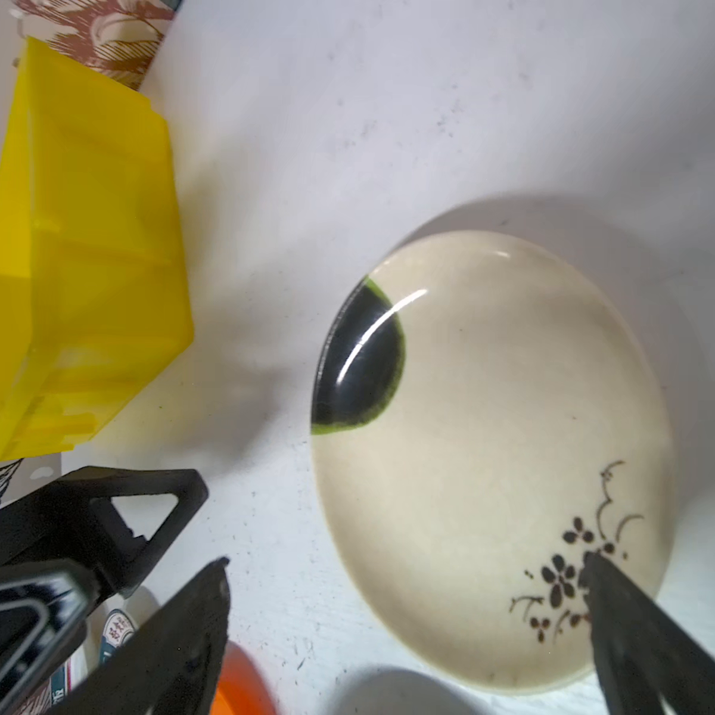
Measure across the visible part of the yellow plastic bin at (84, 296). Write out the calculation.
Actual size ≈ 36.9 cm
Opposite edges: (85, 440), (87, 68)
Size in the image = √((87 − 85)² + (440 − 68)²) = 372 px
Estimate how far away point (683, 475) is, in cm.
11.6
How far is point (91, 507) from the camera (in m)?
0.198
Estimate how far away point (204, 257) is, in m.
0.318
